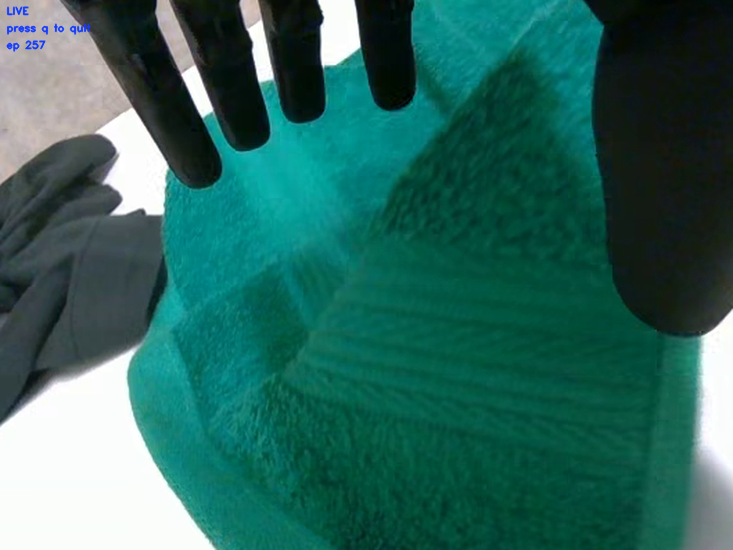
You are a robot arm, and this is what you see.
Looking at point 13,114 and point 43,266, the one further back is point 13,114.
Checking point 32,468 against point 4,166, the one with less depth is point 32,468.
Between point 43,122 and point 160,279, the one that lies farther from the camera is point 43,122.
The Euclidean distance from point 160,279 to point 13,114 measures 529 millimetres.
